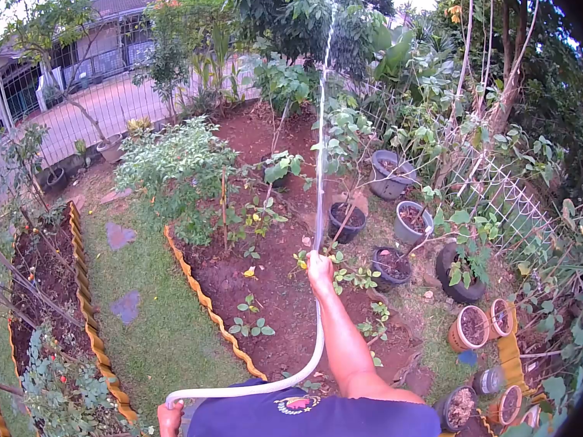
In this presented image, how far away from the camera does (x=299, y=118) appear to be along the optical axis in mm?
3442

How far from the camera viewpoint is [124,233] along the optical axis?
5.865 feet

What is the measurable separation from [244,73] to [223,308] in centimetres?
185.5

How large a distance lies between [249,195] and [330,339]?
5.830 ft

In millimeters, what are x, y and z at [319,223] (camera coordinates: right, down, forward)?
(74, 14, 628)

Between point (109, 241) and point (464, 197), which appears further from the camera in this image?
point (464, 197)

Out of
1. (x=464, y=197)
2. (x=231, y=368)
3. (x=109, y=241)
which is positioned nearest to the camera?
(x=231, y=368)

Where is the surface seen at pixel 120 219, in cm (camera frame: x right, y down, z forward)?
(-165.4, 0.8, 187.0)

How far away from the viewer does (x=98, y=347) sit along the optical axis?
97.6 centimetres

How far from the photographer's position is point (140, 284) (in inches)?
58.70

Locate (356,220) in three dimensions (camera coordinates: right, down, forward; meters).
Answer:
(0.615, 0.020, 2.195)

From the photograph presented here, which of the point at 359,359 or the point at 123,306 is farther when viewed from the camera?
the point at 123,306

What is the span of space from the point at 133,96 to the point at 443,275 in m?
4.169

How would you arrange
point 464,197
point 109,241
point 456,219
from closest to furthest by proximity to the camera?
point 456,219 < point 109,241 < point 464,197

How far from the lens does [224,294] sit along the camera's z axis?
5.025 feet

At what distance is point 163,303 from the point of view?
144.4 centimetres

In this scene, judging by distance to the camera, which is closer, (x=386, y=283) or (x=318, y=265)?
(x=318, y=265)

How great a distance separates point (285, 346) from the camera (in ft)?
4.507

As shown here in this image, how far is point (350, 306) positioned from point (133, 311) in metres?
1.589

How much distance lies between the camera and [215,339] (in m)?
1.349

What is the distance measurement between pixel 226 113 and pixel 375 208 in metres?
2.682

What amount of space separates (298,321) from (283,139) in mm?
2540

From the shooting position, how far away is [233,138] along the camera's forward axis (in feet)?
10.196
